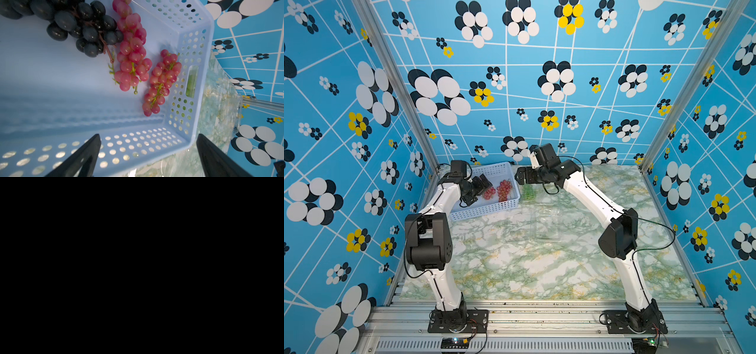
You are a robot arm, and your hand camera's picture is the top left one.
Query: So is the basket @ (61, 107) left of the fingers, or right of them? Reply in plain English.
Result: Left!
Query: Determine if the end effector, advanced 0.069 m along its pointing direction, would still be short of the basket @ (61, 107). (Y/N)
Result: N.
